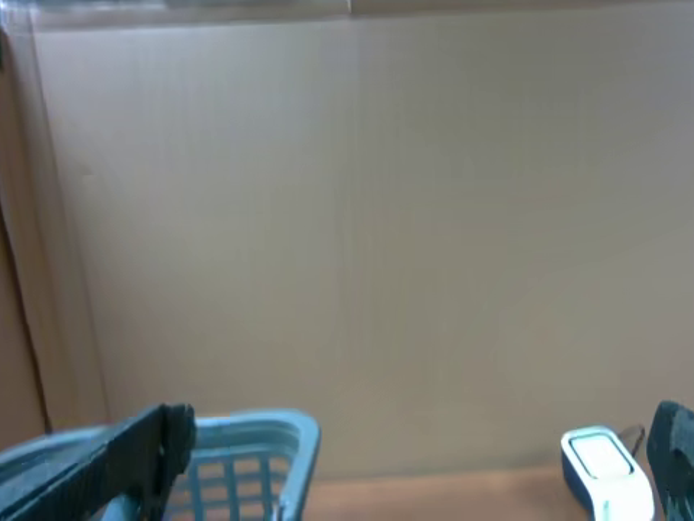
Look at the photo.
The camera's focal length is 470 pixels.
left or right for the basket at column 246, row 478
Left.

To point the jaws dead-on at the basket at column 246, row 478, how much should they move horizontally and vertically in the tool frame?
16.6 cm left, then 31.9 cm down.

